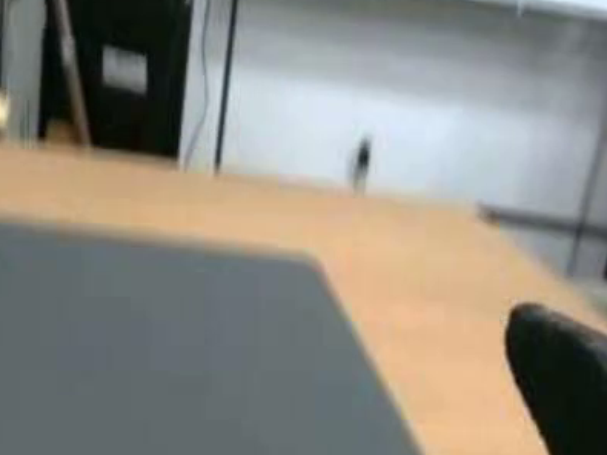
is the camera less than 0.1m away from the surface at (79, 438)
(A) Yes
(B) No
(B)
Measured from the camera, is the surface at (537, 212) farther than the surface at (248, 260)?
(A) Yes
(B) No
(A)
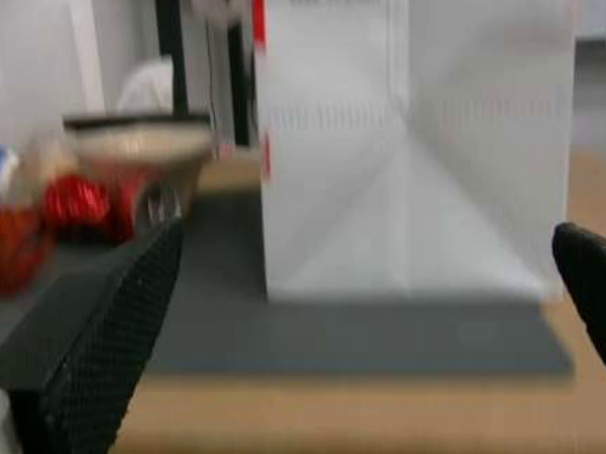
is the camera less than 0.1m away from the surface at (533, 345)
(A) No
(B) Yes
(A)
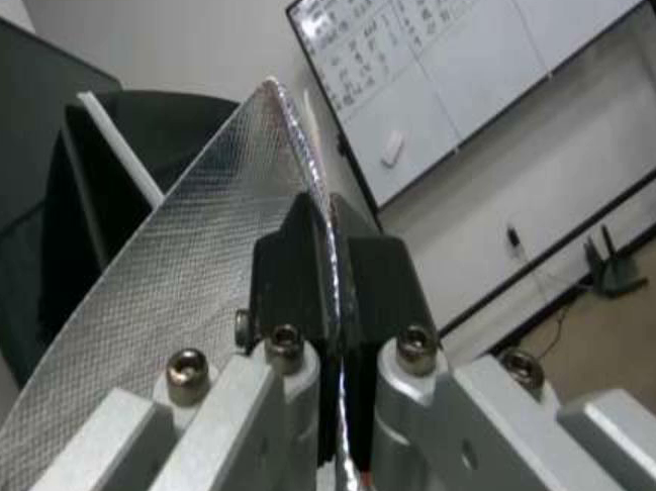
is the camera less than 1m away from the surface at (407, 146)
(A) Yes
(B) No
(B)
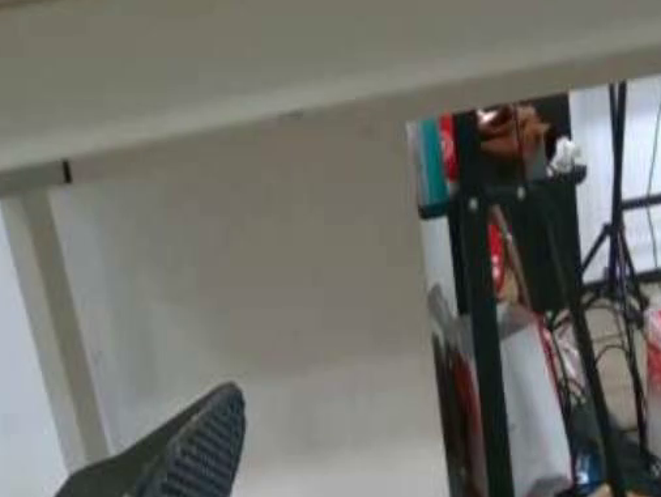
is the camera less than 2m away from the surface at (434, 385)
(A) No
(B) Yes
(B)
